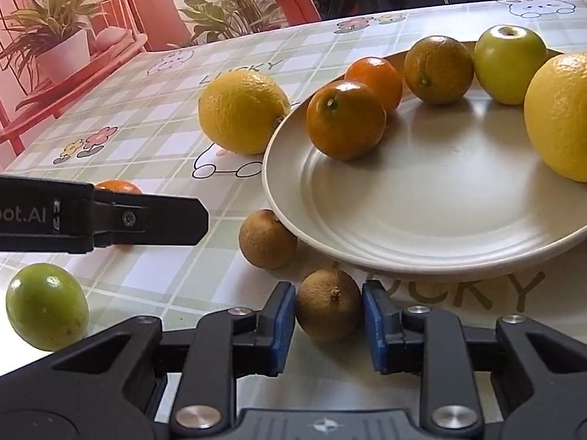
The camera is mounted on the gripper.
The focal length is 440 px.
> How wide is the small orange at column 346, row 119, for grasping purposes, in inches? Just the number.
1.6
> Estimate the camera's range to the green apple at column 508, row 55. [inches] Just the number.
8.7
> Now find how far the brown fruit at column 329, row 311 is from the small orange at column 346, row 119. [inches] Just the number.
4.6
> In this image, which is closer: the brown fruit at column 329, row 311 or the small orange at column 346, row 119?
brown fruit
